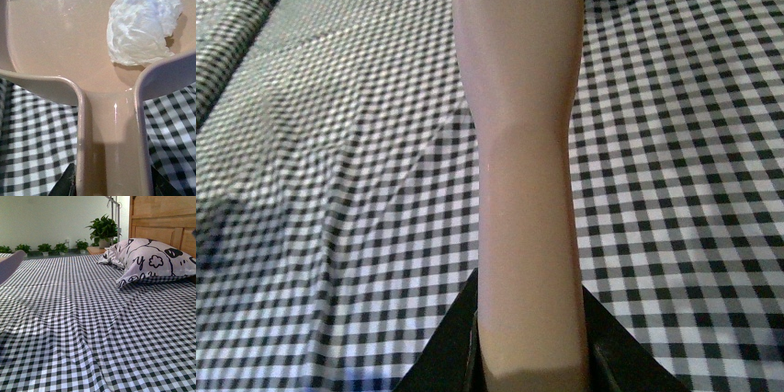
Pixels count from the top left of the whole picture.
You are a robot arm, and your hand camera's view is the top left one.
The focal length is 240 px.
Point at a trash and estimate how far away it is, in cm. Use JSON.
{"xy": [142, 25], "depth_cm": 14.9}
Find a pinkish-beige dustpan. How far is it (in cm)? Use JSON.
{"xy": [59, 39], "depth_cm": 20.1}
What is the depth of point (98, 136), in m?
0.10
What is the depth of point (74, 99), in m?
0.12
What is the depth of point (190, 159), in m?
0.28
